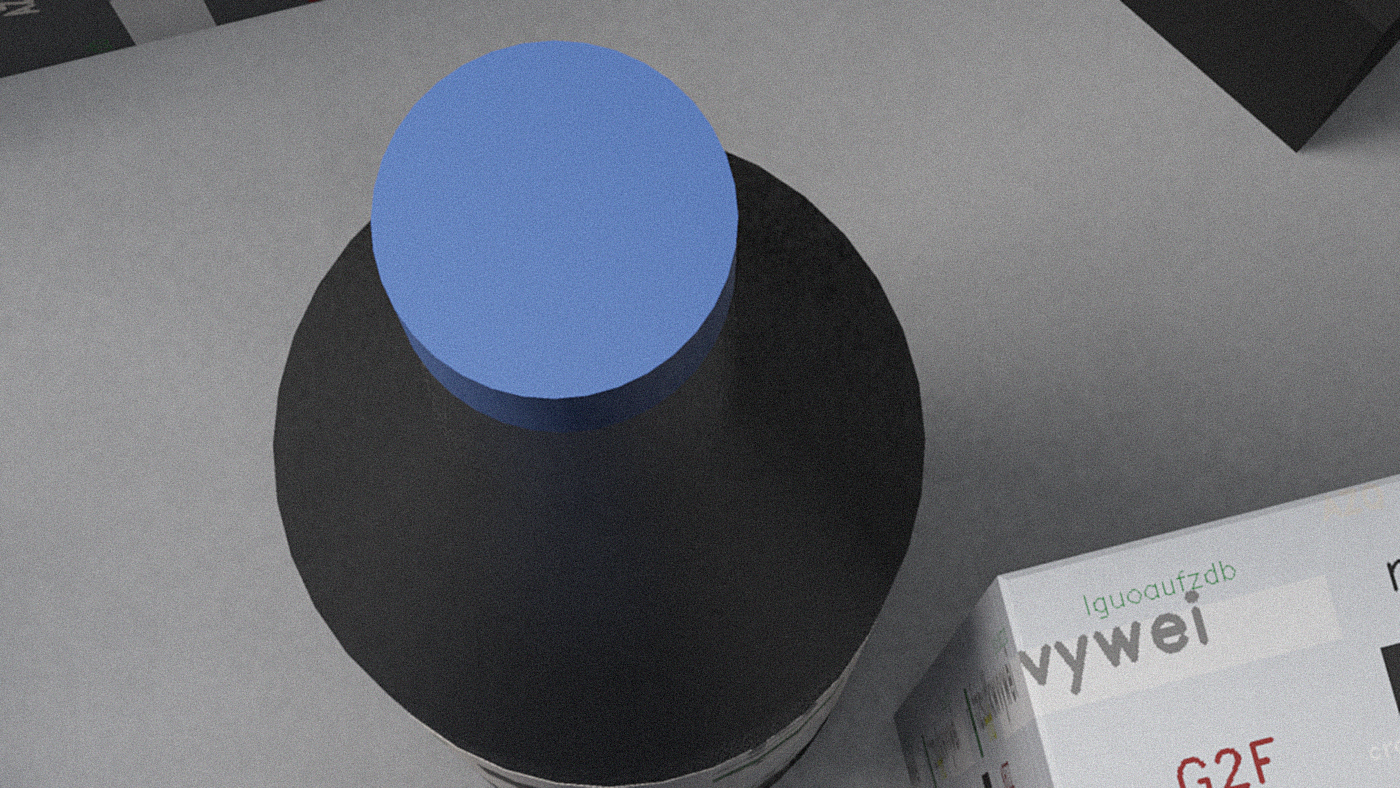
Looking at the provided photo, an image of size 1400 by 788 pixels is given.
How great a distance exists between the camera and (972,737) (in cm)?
43.2

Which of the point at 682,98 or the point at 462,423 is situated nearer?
the point at 682,98

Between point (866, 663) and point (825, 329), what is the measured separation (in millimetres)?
213

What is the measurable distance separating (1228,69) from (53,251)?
0.21 m

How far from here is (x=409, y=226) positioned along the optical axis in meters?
0.27

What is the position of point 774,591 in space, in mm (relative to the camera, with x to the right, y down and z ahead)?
(8, 21, 354)

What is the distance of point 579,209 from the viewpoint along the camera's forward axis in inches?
10.50

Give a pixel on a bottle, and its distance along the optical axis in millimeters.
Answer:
(597, 435), 288 millimeters

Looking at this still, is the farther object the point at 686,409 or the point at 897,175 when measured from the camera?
the point at 897,175

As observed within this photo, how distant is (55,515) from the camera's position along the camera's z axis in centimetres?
56.6

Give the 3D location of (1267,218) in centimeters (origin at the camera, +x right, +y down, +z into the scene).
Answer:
(10.0, -3.1, 57.5)

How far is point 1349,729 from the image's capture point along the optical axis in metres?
0.36

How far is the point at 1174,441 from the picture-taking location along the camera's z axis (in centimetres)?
56.8

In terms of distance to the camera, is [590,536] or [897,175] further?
[897,175]

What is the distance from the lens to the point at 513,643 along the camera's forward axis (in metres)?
0.35

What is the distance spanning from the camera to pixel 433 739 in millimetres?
559

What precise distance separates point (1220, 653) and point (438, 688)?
8.7 cm

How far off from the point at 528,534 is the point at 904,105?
10.30 inches
